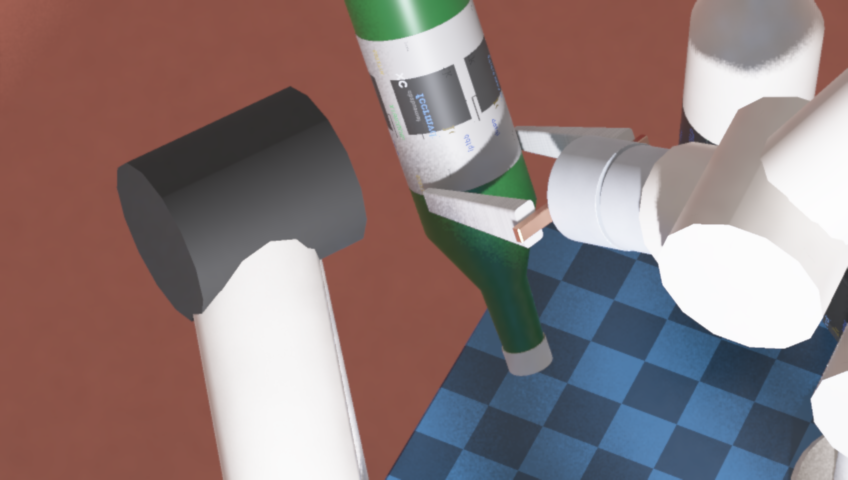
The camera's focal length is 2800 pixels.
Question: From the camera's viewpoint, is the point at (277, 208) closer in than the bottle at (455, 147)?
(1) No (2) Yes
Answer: 2

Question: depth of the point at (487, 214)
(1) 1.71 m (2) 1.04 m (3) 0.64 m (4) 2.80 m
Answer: 1

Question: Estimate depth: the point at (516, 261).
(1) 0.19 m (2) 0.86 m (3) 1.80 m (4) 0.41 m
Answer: 3

